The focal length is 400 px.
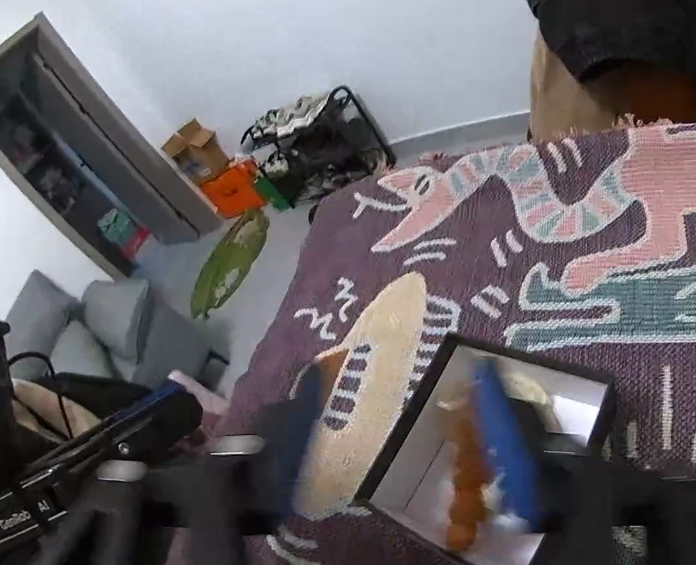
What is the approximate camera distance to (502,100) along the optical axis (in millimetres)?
1499

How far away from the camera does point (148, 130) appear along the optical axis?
7.473 feet

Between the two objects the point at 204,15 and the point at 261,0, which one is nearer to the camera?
the point at 261,0

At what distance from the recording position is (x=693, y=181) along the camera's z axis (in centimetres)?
23.0

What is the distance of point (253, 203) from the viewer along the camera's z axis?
2.511m

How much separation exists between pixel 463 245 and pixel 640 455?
0.234m

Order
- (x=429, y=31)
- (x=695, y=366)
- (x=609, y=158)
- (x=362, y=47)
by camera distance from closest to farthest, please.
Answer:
(x=695, y=366) → (x=609, y=158) → (x=429, y=31) → (x=362, y=47)

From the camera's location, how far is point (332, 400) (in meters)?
0.327

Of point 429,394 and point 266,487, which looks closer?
point 266,487

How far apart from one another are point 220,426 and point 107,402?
0.779 metres

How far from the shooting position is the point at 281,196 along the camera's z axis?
2209 millimetres

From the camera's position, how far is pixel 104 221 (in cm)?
315.2

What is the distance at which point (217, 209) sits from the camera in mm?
2680

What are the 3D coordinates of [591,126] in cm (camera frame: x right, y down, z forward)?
(31.0, -20.2, 42.2)

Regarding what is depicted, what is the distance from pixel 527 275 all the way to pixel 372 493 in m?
0.198

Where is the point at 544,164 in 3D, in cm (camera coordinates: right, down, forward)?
(17.6, -10.7, 32.2)

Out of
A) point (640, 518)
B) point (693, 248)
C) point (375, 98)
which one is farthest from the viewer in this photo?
point (375, 98)

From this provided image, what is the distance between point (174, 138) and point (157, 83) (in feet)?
1.266

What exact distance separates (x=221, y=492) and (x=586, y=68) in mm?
512

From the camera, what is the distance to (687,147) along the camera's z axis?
0.741 feet

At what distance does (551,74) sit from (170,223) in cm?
293.0

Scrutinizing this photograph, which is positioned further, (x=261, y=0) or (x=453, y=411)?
(x=261, y=0)

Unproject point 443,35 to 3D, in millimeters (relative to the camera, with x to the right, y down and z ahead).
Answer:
(354, -983, 1351)
